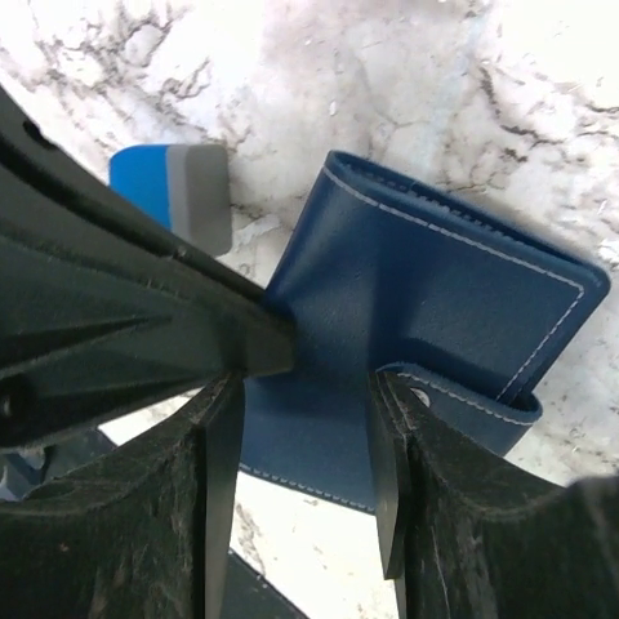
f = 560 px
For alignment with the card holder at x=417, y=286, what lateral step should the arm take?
right: 2.8 cm
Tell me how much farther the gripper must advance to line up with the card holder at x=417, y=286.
approximately 1.1 cm
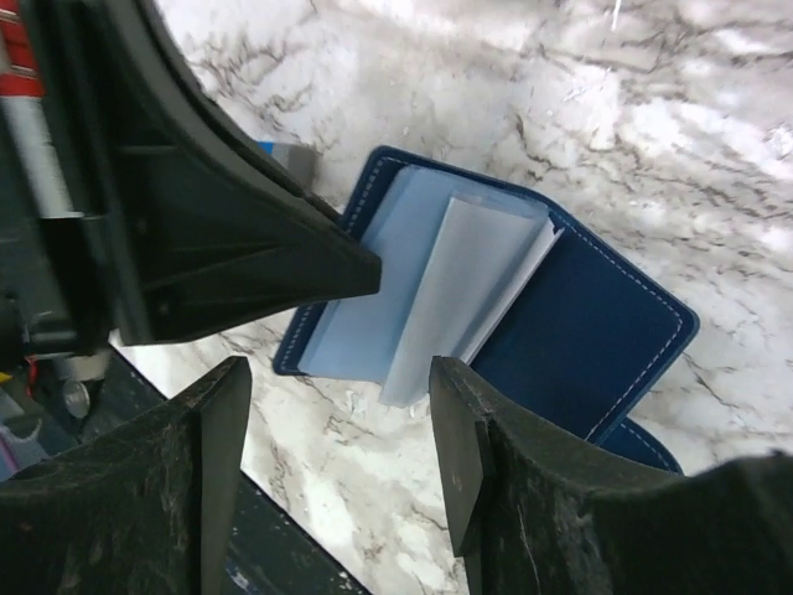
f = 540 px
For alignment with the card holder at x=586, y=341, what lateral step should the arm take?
right: 8.6 cm
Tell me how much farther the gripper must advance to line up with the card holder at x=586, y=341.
approximately 2.9 cm
